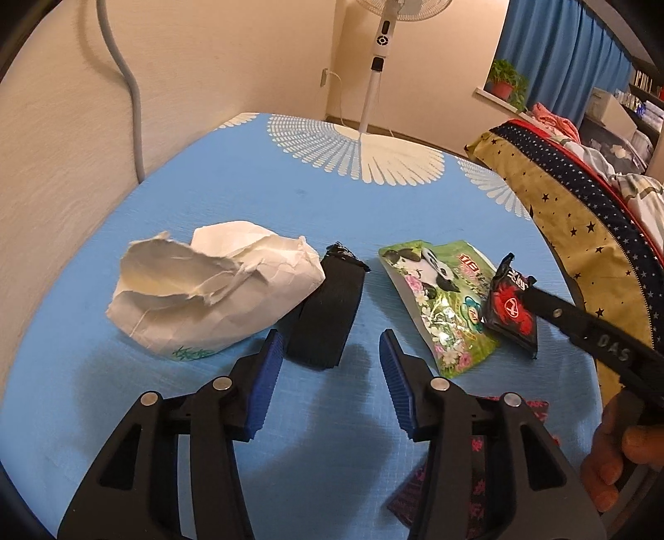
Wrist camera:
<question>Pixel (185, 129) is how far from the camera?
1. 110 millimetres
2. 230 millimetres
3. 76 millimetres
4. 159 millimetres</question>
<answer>2. 230 millimetres</answer>
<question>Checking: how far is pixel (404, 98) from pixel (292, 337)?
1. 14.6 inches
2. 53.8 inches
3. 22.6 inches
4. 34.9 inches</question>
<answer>2. 53.8 inches</answer>
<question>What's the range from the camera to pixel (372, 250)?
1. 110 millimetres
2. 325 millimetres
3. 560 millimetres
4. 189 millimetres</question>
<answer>4. 189 millimetres</answer>
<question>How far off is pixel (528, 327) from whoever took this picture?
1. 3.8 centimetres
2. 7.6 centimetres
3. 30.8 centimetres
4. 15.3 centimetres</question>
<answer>4. 15.3 centimetres</answer>
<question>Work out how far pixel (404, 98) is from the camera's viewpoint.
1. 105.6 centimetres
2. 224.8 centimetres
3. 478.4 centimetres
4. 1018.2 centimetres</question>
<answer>1. 105.6 centimetres</answer>
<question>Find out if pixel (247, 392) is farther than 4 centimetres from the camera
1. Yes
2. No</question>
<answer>1. Yes</answer>
